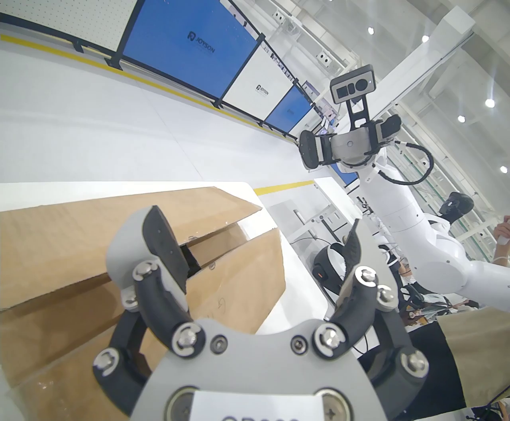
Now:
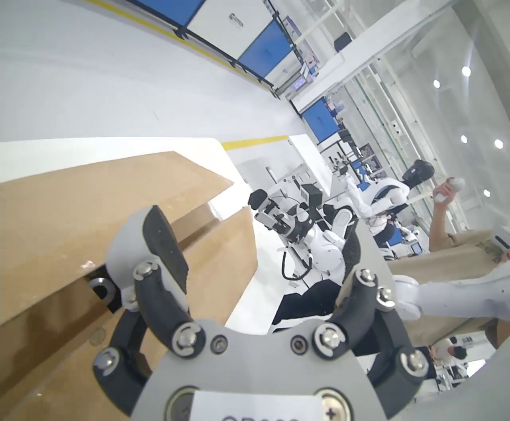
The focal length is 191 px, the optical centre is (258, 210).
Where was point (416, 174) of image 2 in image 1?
[454, 207]
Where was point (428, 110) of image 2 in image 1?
[457, 145]
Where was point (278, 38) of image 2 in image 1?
[299, 99]
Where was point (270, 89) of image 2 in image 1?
[294, 141]
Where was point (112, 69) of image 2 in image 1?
[163, 135]
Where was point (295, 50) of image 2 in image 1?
[314, 108]
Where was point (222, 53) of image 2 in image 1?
[251, 117]
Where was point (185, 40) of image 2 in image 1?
[221, 109]
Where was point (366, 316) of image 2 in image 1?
on the gripper
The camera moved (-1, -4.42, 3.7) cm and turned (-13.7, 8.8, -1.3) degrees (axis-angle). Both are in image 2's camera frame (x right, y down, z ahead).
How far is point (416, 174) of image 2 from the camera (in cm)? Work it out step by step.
In image 1: (454, 207)
Lens distortion: too large to triangulate
Depth ≈ 160.9 cm
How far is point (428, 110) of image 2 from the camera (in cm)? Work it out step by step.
In image 1: (457, 145)
Lens distortion: too large to triangulate
Depth ≈ 508.9 cm
